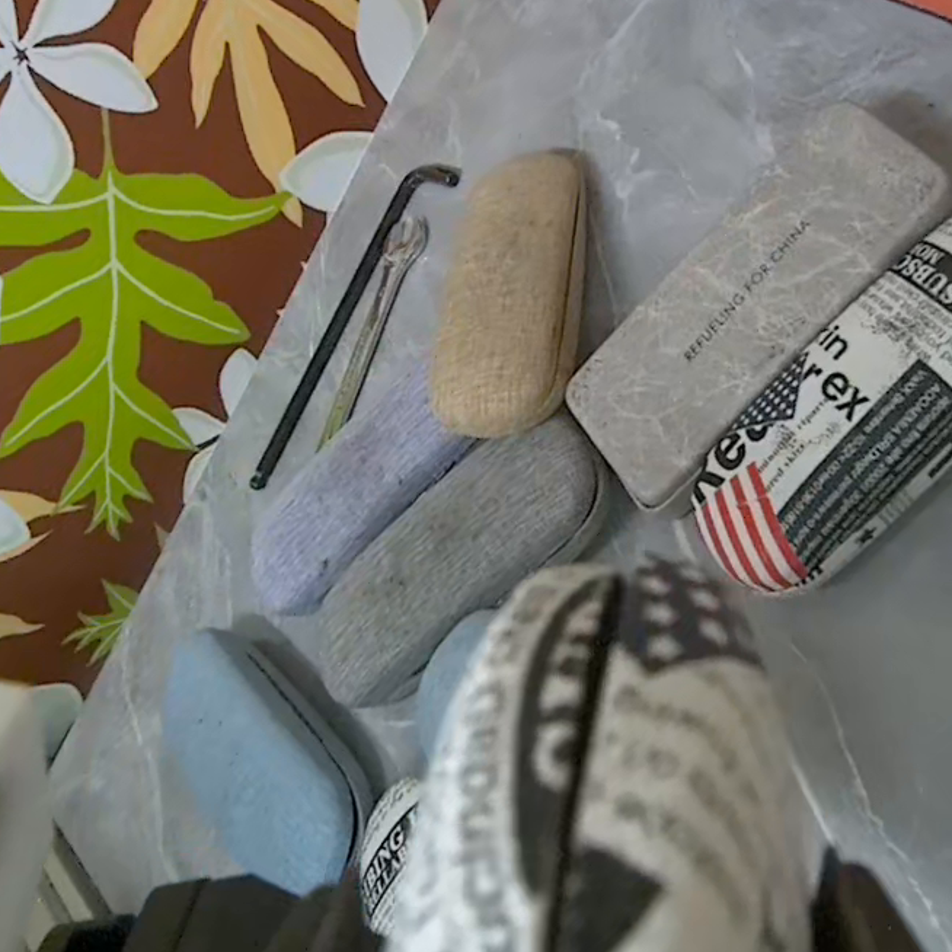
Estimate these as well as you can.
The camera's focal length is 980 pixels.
What would the grey felt case seen at (843, 195) measure tip to tip (mm)? No need to be exact. Digits only. 157
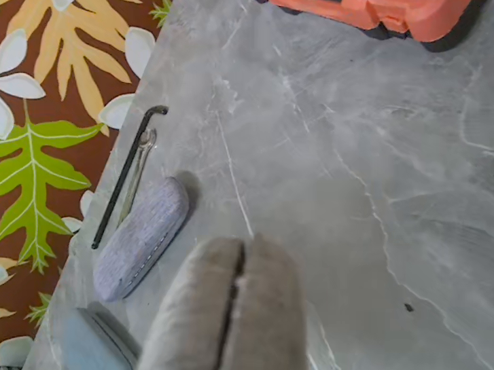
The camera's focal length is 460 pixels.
What would the grey case measure tip to tip (mm)? No need to be exact. Digits only. 157
